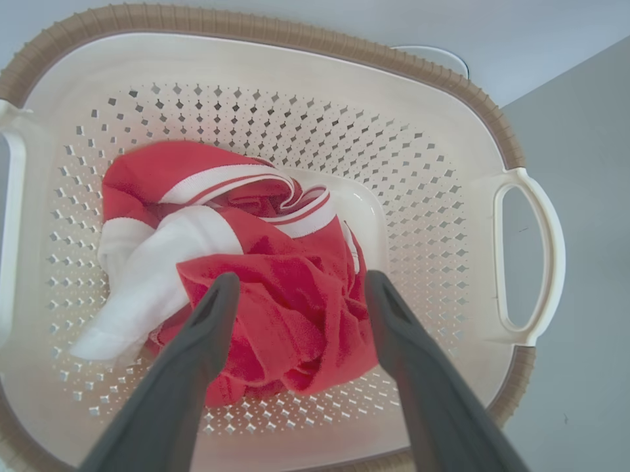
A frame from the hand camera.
the basket at (249, 22) depth estimate ... 196 millimetres
the point at (604, 128) camera range ... 544 millimetres
closer: the point at (293, 121) or the point at (180, 25) ... The point at (180, 25)
farther target (the point at (476, 332), the point at (390, 198)) ... The point at (390, 198)
the point at (508, 157) camera distance ... 197 millimetres
the point at (618, 200) distance from viewpoint ... 540 millimetres
3D dist the point at (293, 121) to the basket at (249, 22) ... 84 millimetres
